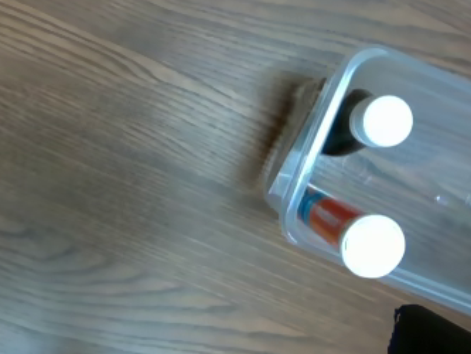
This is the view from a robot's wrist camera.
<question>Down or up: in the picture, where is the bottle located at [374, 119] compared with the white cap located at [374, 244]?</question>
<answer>up</answer>
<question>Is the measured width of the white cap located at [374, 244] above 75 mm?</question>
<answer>no</answer>
